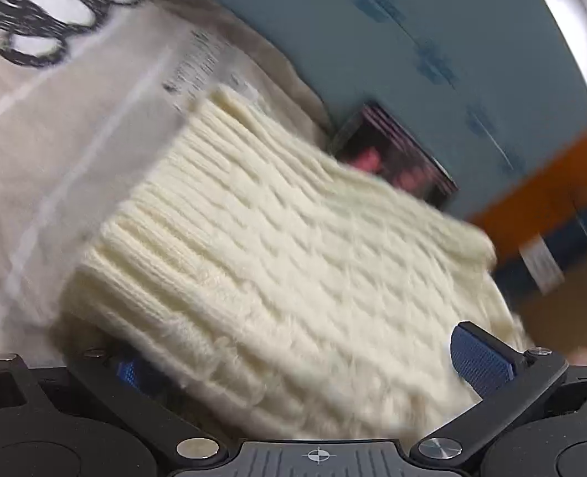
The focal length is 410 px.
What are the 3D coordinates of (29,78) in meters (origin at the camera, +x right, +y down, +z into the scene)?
(-0.125, -0.073, 0.154)

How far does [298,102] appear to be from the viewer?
354 mm

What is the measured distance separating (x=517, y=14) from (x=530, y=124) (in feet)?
0.44

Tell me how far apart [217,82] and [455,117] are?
9.75 inches

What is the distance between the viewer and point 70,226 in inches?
5.31

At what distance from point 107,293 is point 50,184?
0.240 feet

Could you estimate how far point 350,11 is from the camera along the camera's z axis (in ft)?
1.01

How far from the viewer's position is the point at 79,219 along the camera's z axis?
13.9cm

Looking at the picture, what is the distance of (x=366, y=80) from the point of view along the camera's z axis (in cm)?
35.7

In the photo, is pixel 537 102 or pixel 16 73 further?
pixel 537 102

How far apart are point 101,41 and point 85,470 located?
0.796 ft

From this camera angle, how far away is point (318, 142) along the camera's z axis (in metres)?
0.37

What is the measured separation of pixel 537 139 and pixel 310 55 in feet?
0.92

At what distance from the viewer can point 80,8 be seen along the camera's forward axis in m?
0.21

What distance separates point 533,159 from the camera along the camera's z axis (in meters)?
0.43

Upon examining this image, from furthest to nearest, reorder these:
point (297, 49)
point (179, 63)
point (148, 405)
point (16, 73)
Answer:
1. point (297, 49)
2. point (179, 63)
3. point (16, 73)
4. point (148, 405)

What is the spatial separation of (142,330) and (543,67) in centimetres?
43.4

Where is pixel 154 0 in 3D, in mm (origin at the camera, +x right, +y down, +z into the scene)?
(-114, -188, 276)

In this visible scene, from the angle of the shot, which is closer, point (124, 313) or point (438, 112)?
point (124, 313)

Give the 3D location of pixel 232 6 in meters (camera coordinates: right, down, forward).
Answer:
(-0.053, -0.191, 0.302)

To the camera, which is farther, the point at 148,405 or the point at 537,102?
the point at 537,102

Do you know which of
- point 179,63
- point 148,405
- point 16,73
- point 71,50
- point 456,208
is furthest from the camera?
point 456,208

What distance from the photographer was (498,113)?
0.38 m
